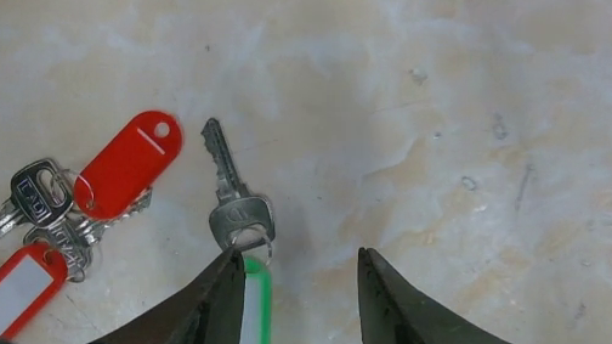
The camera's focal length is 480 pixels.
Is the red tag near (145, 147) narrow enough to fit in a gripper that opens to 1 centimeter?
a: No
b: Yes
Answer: a
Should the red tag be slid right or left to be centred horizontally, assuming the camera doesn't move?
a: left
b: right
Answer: b
